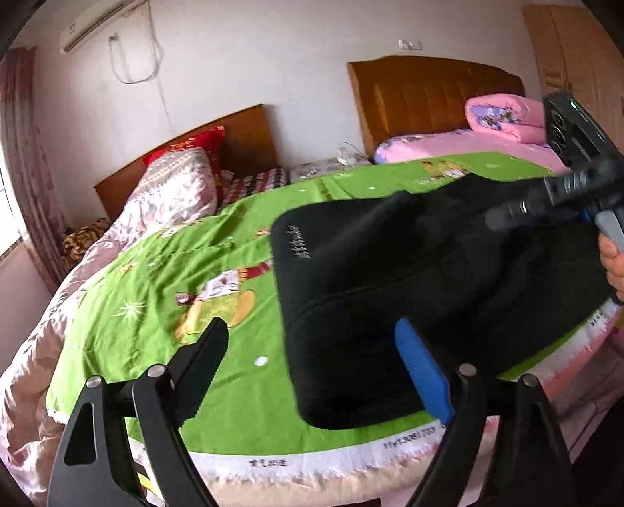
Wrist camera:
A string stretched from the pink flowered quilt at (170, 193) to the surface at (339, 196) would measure 1014 mm.
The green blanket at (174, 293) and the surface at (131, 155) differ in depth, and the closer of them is the green blanket at (174, 293).
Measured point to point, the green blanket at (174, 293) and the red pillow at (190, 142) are 1348 mm apart.
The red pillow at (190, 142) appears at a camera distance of 1271 mm.
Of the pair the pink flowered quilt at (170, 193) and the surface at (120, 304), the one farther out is the pink flowered quilt at (170, 193).
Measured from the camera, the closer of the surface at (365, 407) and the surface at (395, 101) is the surface at (365, 407).
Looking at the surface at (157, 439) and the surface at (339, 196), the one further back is the surface at (339, 196).
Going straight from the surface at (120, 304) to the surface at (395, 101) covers 1684 mm.
